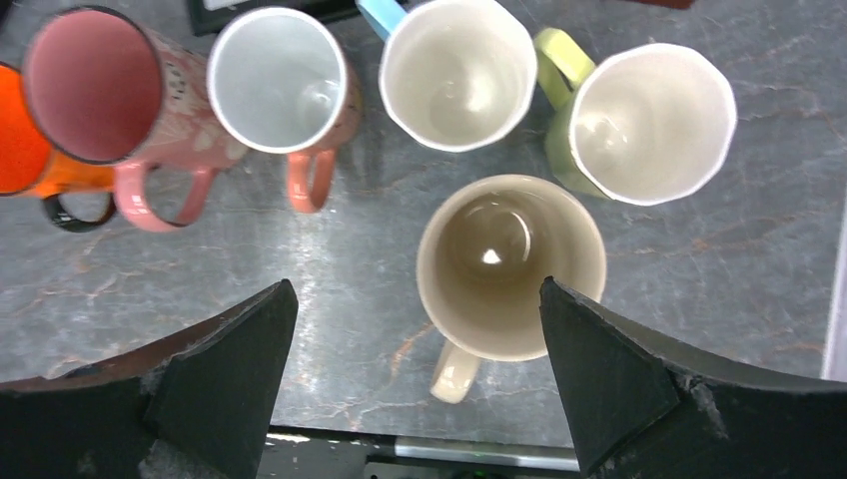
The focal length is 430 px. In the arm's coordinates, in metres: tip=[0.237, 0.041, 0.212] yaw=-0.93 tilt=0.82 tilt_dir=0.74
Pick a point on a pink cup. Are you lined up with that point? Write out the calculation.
Pink cup: pixel (122, 112)
Spot straight below the gripper: (433, 262)
Gap right in the image: about -0.227 m
Gap up in the image: about 0.096 m
Image right, in the arm's axes = (cos(yaw), sin(yaw)) = (cos(-0.93), sin(-0.93)) = (0.598, -0.802)
Image up, in the arm's axes = (-sin(yaw), cos(yaw)) = (0.802, 0.598)
Move = gap right * image right + gap up * image up = -0.227 * (0.598, -0.802) + 0.096 * (0.802, 0.598) = (-0.059, 0.239) m
New position = tip + move = (0.237, 0.041) + (-0.059, 0.239) = (0.178, 0.280) m
Length of the move = sqrt((-0.059)^2 + 0.239^2) = 0.246 m
Lined up (within 0.02 m)? 0.246 >= 0.02, so no
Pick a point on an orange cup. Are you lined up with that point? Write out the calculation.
Orange cup: pixel (48, 170)
Spot straight below the gripper: (433, 262)
Gap right in the image: about -0.261 m
Gap up in the image: about 0.053 m
Image right, in the arm's axes = (cos(yaw), sin(yaw)) = (cos(-0.93), sin(-0.93)) = (0.598, -0.802)
Image up, in the arm's axes = (-sin(yaw), cos(yaw)) = (0.802, 0.598)
Move = gap right * image right + gap up * image up = -0.261 * (0.598, -0.802) + 0.053 * (0.802, 0.598) = (-0.114, 0.241) m
New position = tip + move = (0.237, 0.041) + (-0.114, 0.241) = (0.123, 0.282) m
Length of the move = sqrt((-0.114)^2 + 0.241^2) = 0.267 m
Lined up (within 0.02 m)? 0.267 >= 0.02, so no
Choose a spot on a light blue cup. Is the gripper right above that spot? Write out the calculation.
Light blue cup: pixel (459, 62)
Spot straight below the gripper: (433, 262)
Gap right in the image: about 0.010 m
Gap up in the image: about 0.131 m
Image right, in the arm's axes = (cos(yaw), sin(yaw)) = (cos(-0.93), sin(-0.93)) = (0.598, -0.802)
Image up, in the arm's axes = (-sin(yaw), cos(yaw)) = (0.802, 0.598)
Move = gap right * image right + gap up * image up = 0.010 * (0.598, -0.802) + 0.131 * (0.802, 0.598) = (0.111, 0.070) m
New position = tip + move = (0.237, 0.041) + (0.111, 0.070) = (0.348, 0.111) m
Length of the move = sqrt(0.111^2 + 0.070^2) = 0.131 m
Lined up (within 0.02 m)? 0.131 >= 0.02, so no
